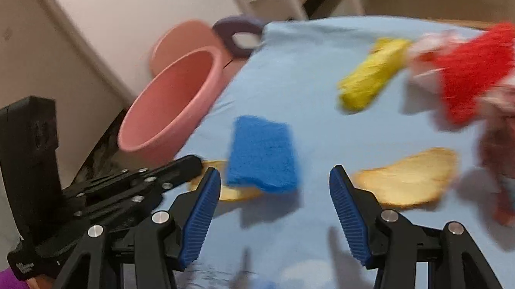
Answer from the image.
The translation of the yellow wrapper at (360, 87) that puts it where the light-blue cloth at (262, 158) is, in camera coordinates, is 3in to the left, 2in down and 1in back.
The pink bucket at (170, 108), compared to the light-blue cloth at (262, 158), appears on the left side in the image.
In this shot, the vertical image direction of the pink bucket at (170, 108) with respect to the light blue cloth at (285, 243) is up.
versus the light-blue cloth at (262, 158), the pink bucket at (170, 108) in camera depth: farther
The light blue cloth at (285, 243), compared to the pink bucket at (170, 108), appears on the right side in the image.
